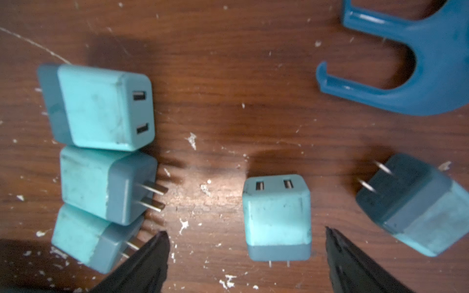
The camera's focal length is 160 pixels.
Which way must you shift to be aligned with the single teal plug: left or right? right
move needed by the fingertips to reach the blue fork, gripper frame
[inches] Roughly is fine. 4 right, then 3 up, then 1 forward
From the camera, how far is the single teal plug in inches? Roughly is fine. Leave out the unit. 4
